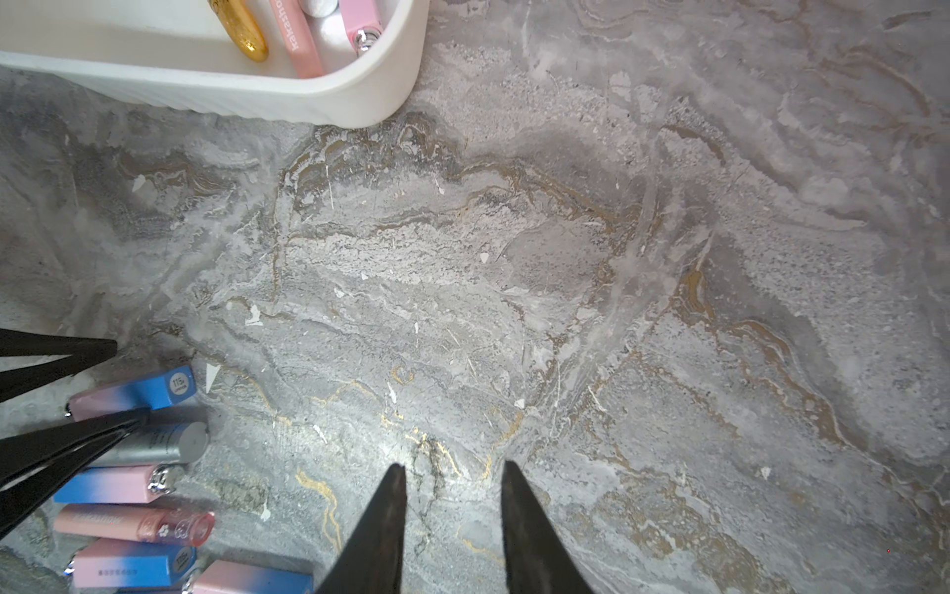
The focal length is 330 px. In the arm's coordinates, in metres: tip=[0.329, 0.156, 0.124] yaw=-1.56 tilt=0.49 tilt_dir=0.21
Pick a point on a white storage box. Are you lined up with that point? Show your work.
White storage box: pixel (153, 52)
Where the gripper would land: (476, 382)
Gap right in the image ≈ -0.218 m
Gap up in the image ≈ 0.200 m
Image right, in the arm's axes = (cos(yaw), sin(yaw)) = (cos(-1.56), sin(-1.56)) = (0.011, -1.000)
Image up, in the arm's axes = (-sin(yaw), cos(yaw)) = (1.000, 0.011)
Move = gap right * image right + gap up * image up = -0.218 * (0.011, -1.000) + 0.200 * (1.000, 0.011) = (0.198, 0.220) m
New position = tip + move = (0.329, 0.156) + (0.198, 0.220) = (0.527, 0.376) m
Length of the move = sqrt(0.198^2 + 0.220^2) = 0.296 m
Lined up (within 0.02 m)? 0.296 >= 0.02, so no
